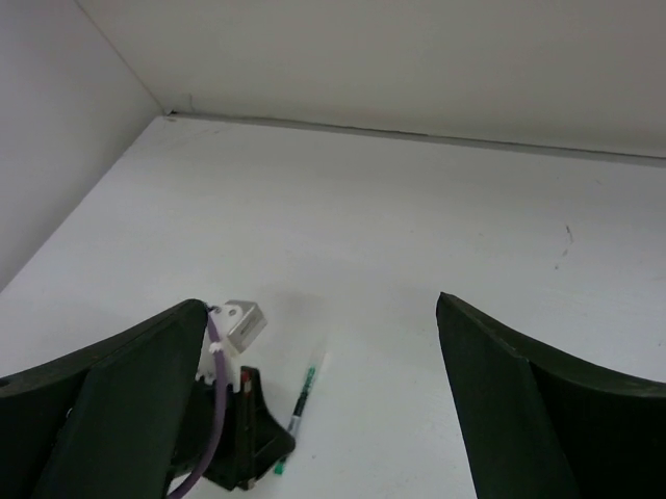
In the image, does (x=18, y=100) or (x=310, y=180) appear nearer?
(x=310, y=180)

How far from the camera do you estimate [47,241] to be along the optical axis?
29.72 inches

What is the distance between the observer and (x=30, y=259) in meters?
0.780

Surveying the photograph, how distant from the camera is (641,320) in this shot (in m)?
0.400

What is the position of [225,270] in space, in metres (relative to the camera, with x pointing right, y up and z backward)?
(-0.157, -0.026, -0.591)

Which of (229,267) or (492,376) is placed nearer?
(492,376)

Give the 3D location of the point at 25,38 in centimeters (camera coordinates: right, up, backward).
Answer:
(-53.6, 37.0, -70.5)

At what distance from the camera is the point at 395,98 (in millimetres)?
615

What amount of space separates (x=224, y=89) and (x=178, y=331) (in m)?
0.753

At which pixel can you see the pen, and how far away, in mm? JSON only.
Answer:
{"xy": [303, 392], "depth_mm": 457}

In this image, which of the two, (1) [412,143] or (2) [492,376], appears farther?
(1) [412,143]

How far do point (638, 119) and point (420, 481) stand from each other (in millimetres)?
475

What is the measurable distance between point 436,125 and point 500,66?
5.36 inches

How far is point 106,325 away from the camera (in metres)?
0.597

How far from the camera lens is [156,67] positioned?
0.813m

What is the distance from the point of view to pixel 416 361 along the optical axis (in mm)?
442

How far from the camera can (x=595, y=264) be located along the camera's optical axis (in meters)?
0.444

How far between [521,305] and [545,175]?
191 mm
